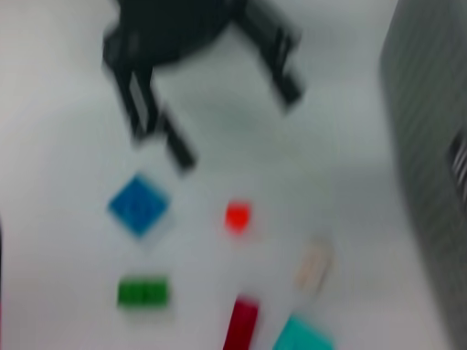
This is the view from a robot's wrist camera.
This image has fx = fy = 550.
The width across the blue block at (139, 206) works out to 3.4 cm.
Between the dark red block at (241, 329) and the blue block at (139, 206), the distance is 11.0 cm.
